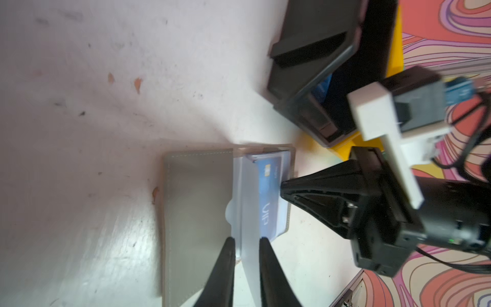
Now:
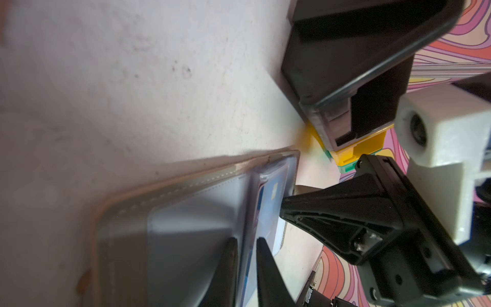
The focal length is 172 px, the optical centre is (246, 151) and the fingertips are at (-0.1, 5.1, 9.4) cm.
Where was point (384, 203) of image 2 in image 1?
[356, 177]
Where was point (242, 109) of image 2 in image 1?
[237, 115]
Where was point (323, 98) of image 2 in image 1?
[290, 99]
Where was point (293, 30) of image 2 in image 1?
[274, 62]
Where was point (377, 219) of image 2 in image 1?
[349, 189]
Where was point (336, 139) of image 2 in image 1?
[326, 137]
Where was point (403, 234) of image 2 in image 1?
[372, 201]
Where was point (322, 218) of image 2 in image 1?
[312, 194]
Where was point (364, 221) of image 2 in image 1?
[340, 192]
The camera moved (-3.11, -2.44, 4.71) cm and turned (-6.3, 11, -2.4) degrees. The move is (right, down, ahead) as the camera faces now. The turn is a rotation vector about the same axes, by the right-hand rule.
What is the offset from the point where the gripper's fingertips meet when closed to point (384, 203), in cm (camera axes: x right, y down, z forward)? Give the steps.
Match in image 1: (356, 177)
Lens distortion: small
Corrected for the turn = (356, 177) rotated by (6.3, -11, 2.4) degrees = (313, 160)
Parallax in x = 313 - 384 = -71 px
Pixels from centre = 313 - 246 = 67 px
Depth = (focal length × move right - pixels from centre × move ahead) / parallax = (172 × (-3.11) - 67 × 4.71) / (-71) = (-534.92 - 315.57) / (-71) = -850.49 / (-71) = 12.0 cm
Right of the camera ≈ 9.7 cm
Down from the camera ≈ 3.4 cm
Offset = (right, down, depth) - fingertips = (9.7, 3.4, 12.0) - (-0.1, 5.1, 9.4) = (9.8, -1.7, 2.6) cm
Is that point where the fingertips would close? no
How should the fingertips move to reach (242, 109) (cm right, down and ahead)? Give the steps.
Match in image 1: (237, 115)
Lens distortion: small
Corrected for the turn = (237, 115) rotated by (6.3, -11, 2.4) degrees = (204, 92)
Parallax in x = 204 - 242 = -38 px
Pixels from centre = 204 - 246 = -42 px
Depth = (focal length × move right - pixels from centre × move ahead) / parallax = (172 × (-3.11) - (-42) × 4.71) / (-38) = (-534.92 - (-197.82)) / (-38) = -337.1 / (-38) = 8.9 cm
Right of the camera ≈ -0.2 cm
Down from the camera ≈ -2.0 cm
Offset = (right, down, depth) - fingertips = (-0.2, -2.0, 8.9) - (-0.1, 5.1, 9.4) = (-0.1, -7.1, -0.5) cm
Is that point where the fingertips would close? no
